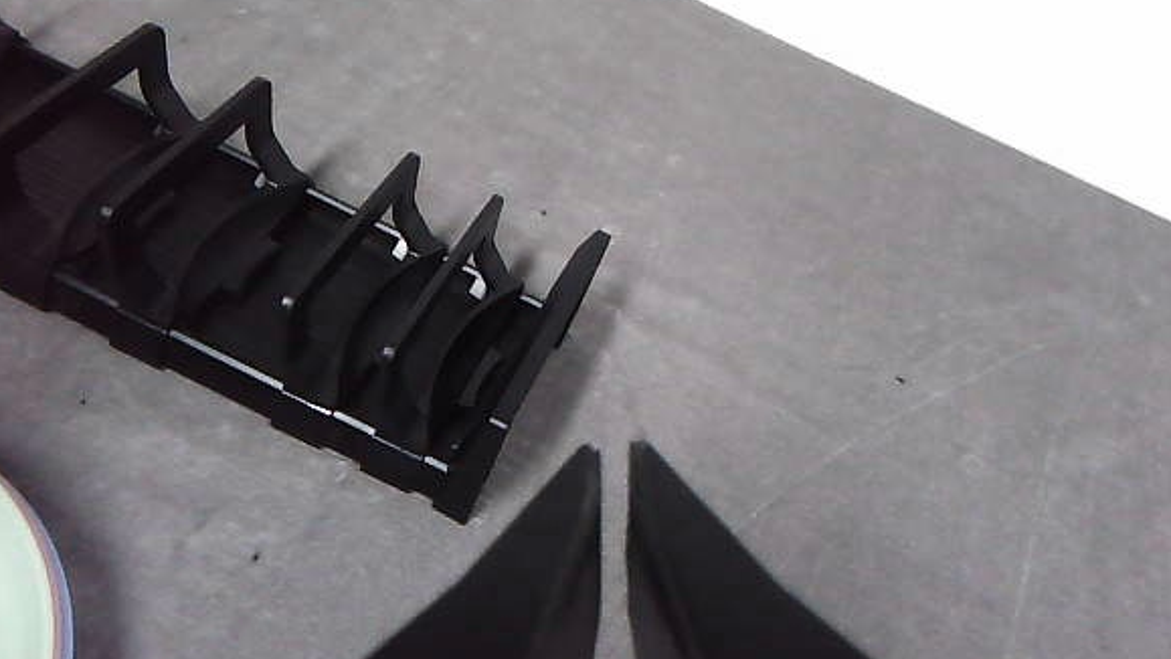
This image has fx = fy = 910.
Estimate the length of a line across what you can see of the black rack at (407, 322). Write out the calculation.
Actual span ≈ 12.9 cm
Edges: (147, 361), (270, 101)
Span in the image = √((270 − 147)² + (361 − 101)²) = 288 px
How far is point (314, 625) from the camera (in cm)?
34.3
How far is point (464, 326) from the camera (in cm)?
39.9
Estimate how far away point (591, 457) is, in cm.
11.9
